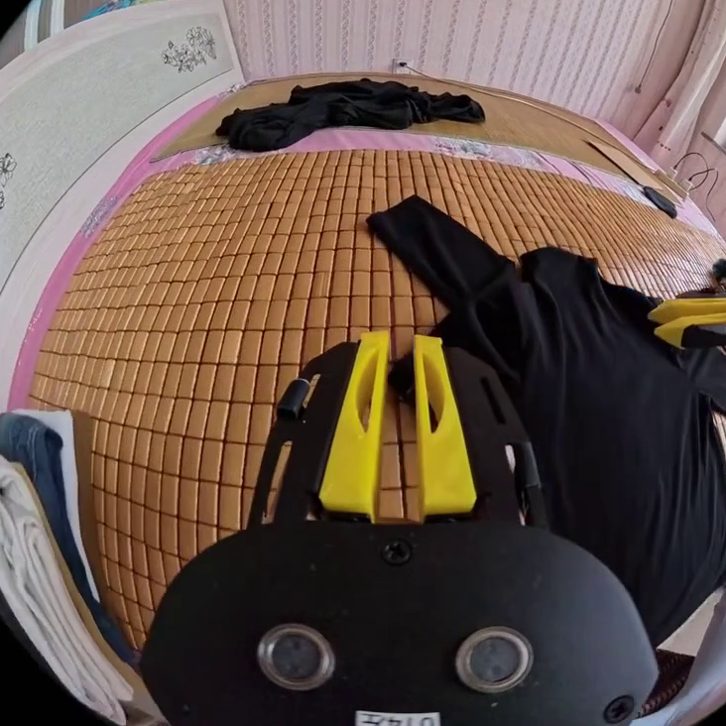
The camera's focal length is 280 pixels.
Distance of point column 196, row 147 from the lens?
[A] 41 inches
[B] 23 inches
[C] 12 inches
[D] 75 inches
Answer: [B] 23 inches
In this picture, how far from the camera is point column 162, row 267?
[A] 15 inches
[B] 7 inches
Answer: [A] 15 inches
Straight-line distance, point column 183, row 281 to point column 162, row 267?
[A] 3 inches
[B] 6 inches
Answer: [A] 3 inches
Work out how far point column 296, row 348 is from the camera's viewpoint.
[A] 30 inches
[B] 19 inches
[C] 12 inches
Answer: [C] 12 inches
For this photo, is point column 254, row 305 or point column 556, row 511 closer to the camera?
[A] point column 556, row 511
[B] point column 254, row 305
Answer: [A] point column 556, row 511
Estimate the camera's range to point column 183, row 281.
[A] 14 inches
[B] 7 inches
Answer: [A] 14 inches
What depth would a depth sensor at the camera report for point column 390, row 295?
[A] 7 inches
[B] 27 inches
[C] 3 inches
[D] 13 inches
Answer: [D] 13 inches
